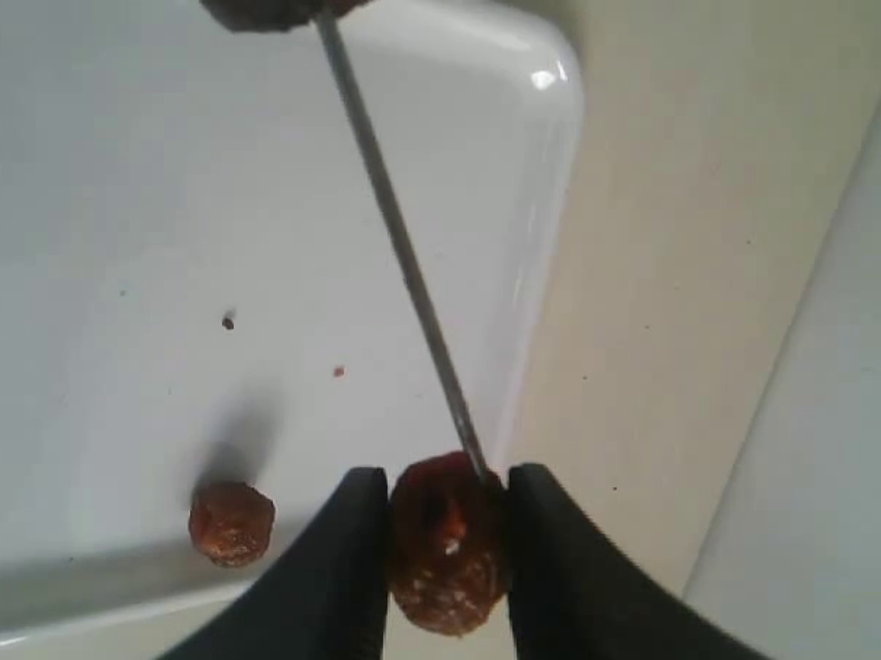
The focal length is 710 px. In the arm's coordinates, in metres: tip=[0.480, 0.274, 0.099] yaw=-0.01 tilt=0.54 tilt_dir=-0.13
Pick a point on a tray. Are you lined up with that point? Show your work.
Tray: at (173, 187)
Going straight down, the gripper lands at: (449, 519)
Gap right in the image ≈ -0.015 m
Gap up in the image ≈ 0.033 m
Image right, in the arm's axes = (cos(yaw), sin(yaw)) = (cos(-0.01), sin(-0.01)) = (1.000, -0.010)
Image up, in the arm's axes = (-sin(yaw), cos(yaw)) = (0.010, 1.000)
Move = gap right × image right + gap up × image up = -0.015 × (1.000, -0.010) + 0.033 × (0.010, 1.000) = (-0.015, 0.033) m
Goal = tip + move = (0.480, 0.274) + (-0.015, 0.033) = (0.465, 0.307) m
Distance to move = √((-0.015)² + 0.033²) = 0.036 m
Lined up (within 0.02 m)? 0.036 ≥ 0.02, so no
